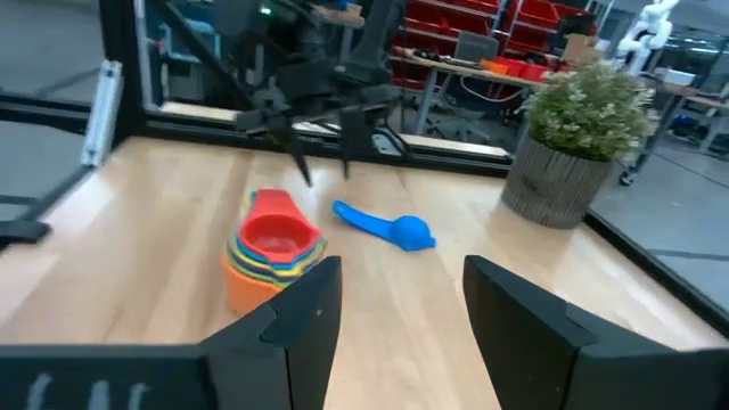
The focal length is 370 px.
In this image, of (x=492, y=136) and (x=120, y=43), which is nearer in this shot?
(x=120, y=43)

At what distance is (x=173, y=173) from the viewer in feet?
1.590

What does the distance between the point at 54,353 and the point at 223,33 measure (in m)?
0.384

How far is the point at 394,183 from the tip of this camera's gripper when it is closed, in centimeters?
48.2

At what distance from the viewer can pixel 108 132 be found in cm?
48.6

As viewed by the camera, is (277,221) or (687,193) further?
(687,193)

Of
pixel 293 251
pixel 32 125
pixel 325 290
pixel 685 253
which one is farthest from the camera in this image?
pixel 685 253

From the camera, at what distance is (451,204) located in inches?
22.03

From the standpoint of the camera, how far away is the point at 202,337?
27.7 cm

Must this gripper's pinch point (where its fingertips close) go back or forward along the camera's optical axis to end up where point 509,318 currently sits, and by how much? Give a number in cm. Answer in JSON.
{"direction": "back", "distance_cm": 3.2}

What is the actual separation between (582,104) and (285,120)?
1.240 ft

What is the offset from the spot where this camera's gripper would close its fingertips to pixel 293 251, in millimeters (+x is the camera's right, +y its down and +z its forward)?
(-70, 18, 195)

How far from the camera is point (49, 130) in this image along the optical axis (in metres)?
0.526

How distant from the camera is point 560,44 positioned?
3713 millimetres

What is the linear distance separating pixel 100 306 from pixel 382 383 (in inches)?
8.87

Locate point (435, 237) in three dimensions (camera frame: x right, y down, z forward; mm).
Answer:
(89, 39, 469)

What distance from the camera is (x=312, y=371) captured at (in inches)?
2.87

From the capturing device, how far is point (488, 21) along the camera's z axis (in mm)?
3906

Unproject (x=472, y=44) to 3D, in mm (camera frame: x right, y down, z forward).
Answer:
(1002, -1525, 3445)

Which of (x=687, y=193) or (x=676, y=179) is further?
(x=676, y=179)

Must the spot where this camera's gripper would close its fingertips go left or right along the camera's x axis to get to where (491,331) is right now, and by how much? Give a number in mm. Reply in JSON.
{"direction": "right", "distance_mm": 19}

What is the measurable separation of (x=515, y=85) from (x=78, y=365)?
3.904m

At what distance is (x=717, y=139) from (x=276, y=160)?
5957mm

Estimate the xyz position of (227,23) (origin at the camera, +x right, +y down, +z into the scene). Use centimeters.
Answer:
(-13.3, -17.7, 35.1)

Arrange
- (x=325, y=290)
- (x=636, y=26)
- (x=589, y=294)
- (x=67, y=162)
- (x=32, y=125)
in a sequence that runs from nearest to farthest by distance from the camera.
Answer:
(x=325, y=290)
(x=589, y=294)
(x=67, y=162)
(x=32, y=125)
(x=636, y=26)

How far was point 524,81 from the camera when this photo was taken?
10.249 feet

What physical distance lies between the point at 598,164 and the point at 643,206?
3412 millimetres
